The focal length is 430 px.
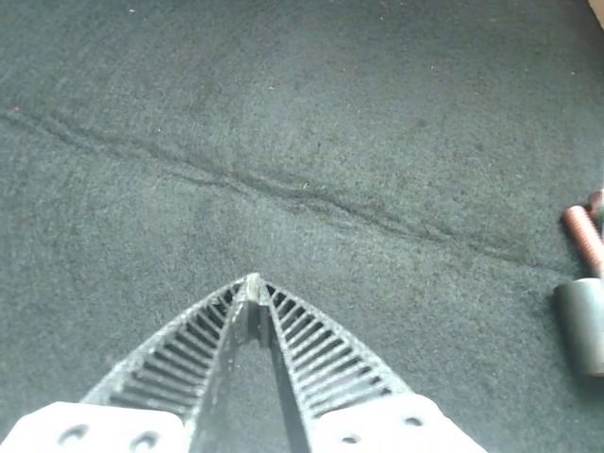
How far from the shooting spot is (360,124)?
200 millimetres

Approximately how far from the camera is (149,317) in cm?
15.7

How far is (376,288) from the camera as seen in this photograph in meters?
0.167

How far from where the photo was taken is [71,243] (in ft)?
0.545

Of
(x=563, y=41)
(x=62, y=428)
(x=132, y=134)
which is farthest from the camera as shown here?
(x=563, y=41)

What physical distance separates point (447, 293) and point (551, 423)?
0.056 metres

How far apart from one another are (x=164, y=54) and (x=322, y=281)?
0.136m

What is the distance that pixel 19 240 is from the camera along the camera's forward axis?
0.165 metres

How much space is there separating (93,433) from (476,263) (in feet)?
0.488

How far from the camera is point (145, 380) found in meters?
0.086

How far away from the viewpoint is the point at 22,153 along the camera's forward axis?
18.1 centimetres

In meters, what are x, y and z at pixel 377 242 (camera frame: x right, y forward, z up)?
(0.031, 0.175, -0.007)

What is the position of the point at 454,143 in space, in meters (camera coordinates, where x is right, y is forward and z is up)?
(0.071, 0.198, 0.038)

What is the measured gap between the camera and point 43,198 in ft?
0.568

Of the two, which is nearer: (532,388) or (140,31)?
(532,388)

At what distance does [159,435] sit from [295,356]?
3.4cm

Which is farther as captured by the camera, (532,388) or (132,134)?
(132,134)

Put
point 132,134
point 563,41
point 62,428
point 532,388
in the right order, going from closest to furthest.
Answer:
point 62,428 < point 532,388 < point 132,134 < point 563,41

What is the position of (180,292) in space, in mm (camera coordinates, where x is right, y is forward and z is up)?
(-46, 161, -25)

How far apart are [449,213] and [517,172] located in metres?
0.041

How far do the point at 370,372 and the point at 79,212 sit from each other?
0.137 meters

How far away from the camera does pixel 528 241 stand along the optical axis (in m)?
0.180
